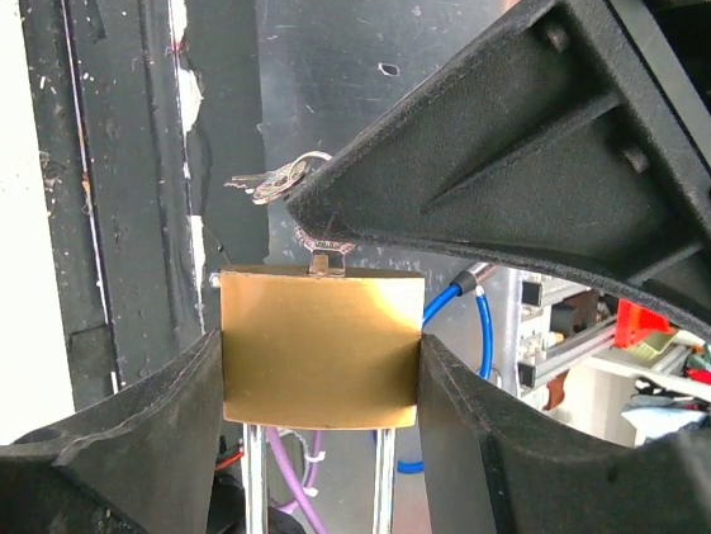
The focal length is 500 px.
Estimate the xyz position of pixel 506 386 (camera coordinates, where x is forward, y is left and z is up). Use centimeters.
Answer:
(66.3, -20.2, -16.0)

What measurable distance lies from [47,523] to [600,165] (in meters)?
0.115

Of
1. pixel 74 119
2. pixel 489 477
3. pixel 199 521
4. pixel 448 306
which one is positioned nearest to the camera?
pixel 489 477

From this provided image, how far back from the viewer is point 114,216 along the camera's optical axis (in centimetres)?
31.9

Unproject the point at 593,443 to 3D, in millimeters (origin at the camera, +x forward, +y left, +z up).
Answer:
(70, -34, -25)

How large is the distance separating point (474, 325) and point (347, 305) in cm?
49.1

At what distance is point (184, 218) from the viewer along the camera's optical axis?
0.347m

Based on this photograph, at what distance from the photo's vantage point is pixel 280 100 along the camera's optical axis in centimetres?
38.5

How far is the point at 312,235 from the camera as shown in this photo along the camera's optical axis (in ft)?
0.438

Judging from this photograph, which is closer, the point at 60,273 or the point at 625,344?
the point at 60,273

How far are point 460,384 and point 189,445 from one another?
57 mm

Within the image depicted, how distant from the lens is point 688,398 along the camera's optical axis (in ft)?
5.269

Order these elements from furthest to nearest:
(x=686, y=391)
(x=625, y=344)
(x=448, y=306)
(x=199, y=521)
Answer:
(x=686, y=391), (x=625, y=344), (x=448, y=306), (x=199, y=521)

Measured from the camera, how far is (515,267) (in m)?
0.124

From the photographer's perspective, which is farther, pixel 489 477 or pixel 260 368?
pixel 260 368

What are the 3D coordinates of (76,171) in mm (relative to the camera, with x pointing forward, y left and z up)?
(305, 173, 59)

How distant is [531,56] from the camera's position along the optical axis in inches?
3.98

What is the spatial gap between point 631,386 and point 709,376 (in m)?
0.257

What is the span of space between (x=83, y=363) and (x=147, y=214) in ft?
0.352

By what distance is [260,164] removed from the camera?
0.380 m

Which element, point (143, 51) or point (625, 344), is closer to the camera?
point (143, 51)

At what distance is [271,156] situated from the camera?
386 mm

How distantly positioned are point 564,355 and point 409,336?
0.667m
